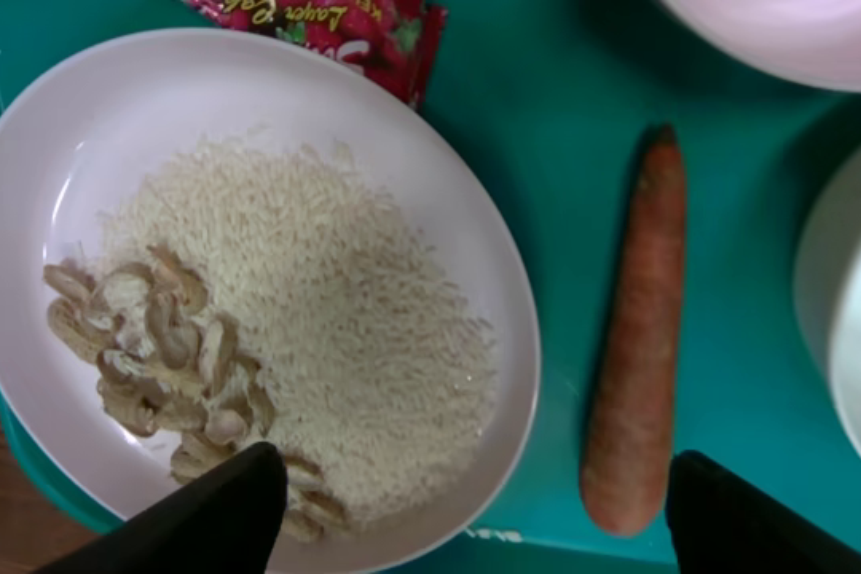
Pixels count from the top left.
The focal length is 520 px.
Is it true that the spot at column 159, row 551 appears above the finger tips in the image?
No
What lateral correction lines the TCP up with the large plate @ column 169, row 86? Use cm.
8.9 cm left
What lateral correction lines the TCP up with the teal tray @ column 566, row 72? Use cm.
2.6 cm right
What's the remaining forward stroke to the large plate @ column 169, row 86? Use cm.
Around 8.8 cm
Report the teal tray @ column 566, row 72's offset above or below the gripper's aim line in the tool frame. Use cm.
6.3 cm up
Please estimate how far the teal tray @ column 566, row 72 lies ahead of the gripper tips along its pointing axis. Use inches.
Around 3.5 in
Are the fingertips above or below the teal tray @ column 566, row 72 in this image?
Below
